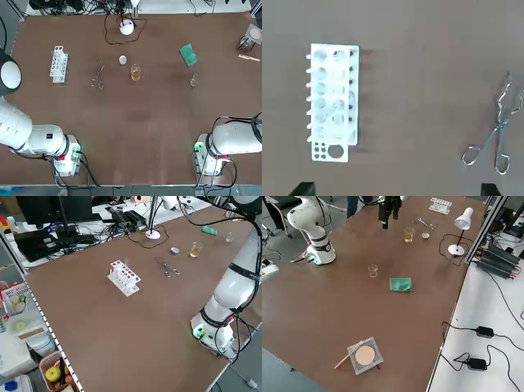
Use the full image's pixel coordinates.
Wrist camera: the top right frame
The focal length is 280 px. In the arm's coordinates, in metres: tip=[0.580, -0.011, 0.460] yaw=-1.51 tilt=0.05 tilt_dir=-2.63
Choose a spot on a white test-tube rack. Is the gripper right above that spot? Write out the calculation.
White test-tube rack: at (333, 103)
Spot straight below the gripper: (410, 83)
Offset right in the image ≈ -0.143 m
Offset up in the image ≈ -0.023 m
Image right, in the arm's axes = (cos(yaw), sin(yaw)) = (cos(-1.51), sin(-1.51)) = (0.061, -0.998)
Image up, in the arm's axes = (-sin(yaw), cos(yaw)) = (0.998, 0.061)
Move = offset right · image right + offset up · image up = -0.143 · (0.061, -0.998) + (-0.023) · (0.998, 0.061) = (-0.032, 0.141) m
Goal = tip + move = (0.580, -0.011) + (-0.032, 0.141) = (0.548, 0.130) m
Length of the move = √((-0.032)² + 0.141²) = 0.145 m
Lined up (within 0.02 m)? 0.145 ≥ 0.02, so no
